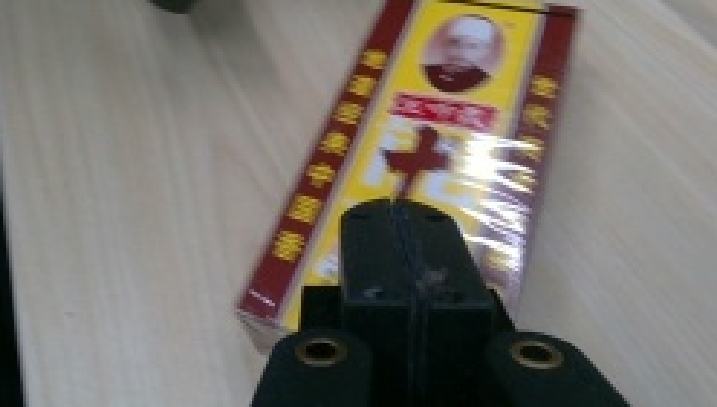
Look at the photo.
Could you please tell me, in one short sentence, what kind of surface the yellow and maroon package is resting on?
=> It is resting on a pale surface with a wood-grain look.
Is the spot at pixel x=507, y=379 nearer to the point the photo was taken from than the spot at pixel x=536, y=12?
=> yep
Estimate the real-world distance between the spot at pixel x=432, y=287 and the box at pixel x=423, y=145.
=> approx. 8.8 centimetres
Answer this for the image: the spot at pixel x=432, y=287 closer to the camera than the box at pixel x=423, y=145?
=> yep
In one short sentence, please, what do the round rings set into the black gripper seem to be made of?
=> They seem to be made of a brass-coloured metal.
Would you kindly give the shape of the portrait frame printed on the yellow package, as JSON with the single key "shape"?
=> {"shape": "oval"}
